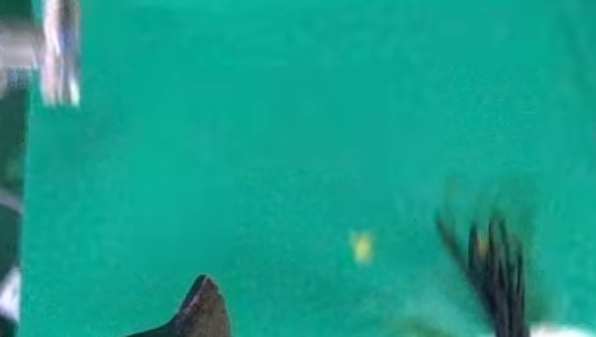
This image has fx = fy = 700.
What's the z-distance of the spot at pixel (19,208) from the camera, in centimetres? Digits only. 39.2
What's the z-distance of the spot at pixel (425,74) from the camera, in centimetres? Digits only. 42.7
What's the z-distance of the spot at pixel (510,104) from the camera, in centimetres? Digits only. 41.8
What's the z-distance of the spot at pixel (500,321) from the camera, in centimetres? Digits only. 35.5
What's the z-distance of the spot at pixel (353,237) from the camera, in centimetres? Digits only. 37.9
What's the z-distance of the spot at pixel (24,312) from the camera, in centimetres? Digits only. 36.2
